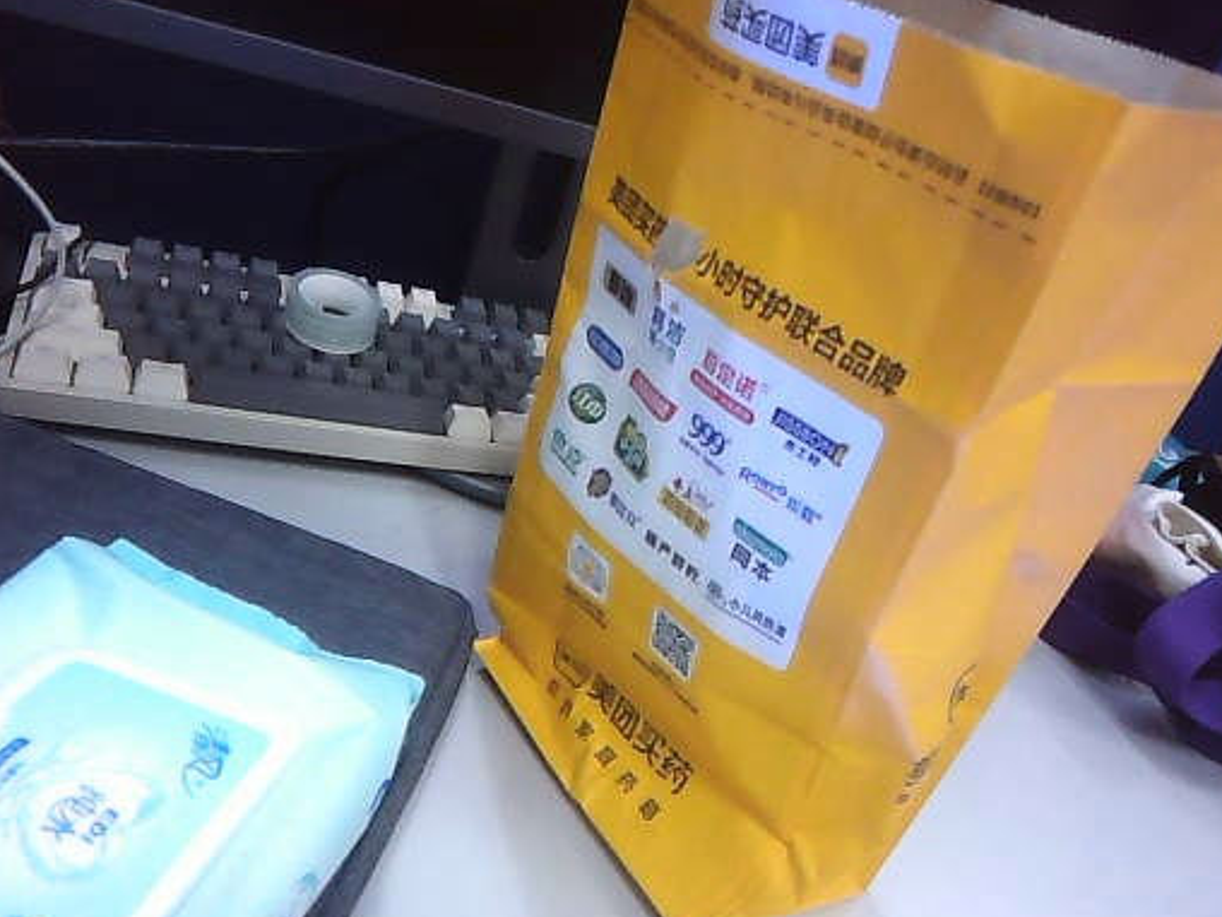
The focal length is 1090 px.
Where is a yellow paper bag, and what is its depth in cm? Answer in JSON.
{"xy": [874, 415], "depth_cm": 26.3}
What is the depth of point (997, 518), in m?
0.271
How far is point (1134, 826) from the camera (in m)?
0.489
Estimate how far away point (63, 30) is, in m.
0.505
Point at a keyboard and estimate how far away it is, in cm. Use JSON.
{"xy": [280, 357], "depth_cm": 53.3}
